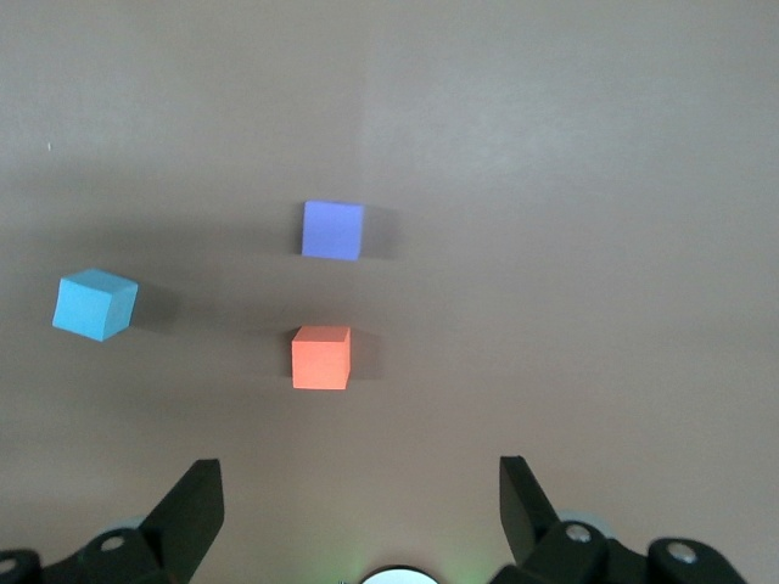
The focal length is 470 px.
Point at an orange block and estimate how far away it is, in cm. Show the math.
Position in the image: (320, 347)
Endpoints: (321, 326), (321, 388)
Size in the image = 388 - 326 = 62 px
True size ≈ 7.6 cm
Distance = focal length · true size / size in the image = 470 · 7.6 / 62 = 57.6 cm
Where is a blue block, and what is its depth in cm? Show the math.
Position in the image: (95, 301)
Endpoints: (84, 335), (104, 272)
Size in the image = √((104 - 84)² + (335 - 272)²) = 66 px
True size ≈ 8.0 cm
Distance = focal length · true size / size in the image = 470 · 8.0 / 66 = 57.0 cm
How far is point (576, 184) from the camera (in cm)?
55.3
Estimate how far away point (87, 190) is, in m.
0.570
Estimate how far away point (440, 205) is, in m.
0.563
